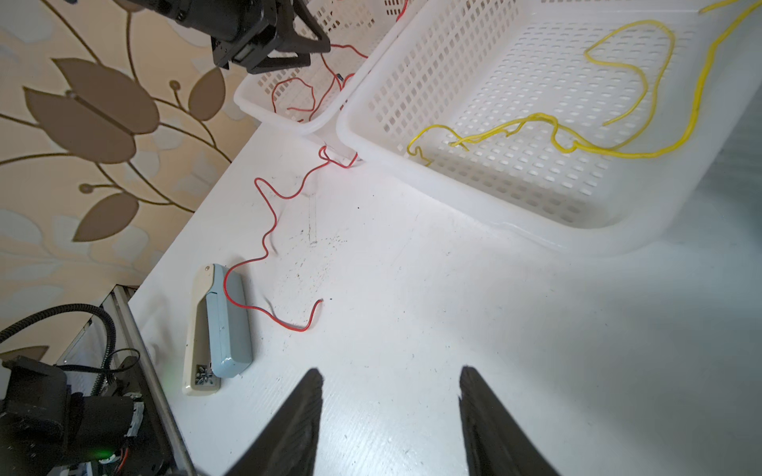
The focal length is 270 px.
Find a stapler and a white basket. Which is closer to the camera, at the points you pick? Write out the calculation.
Stapler: pixel (218, 346), depth ≈ 30.7 cm
White basket: pixel (485, 62), depth ≈ 34.7 cm
Compare the depths: 30.7 < 34.7
Answer: stapler
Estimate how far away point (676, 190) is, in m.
0.124
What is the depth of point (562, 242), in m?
0.137
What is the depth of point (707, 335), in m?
0.173
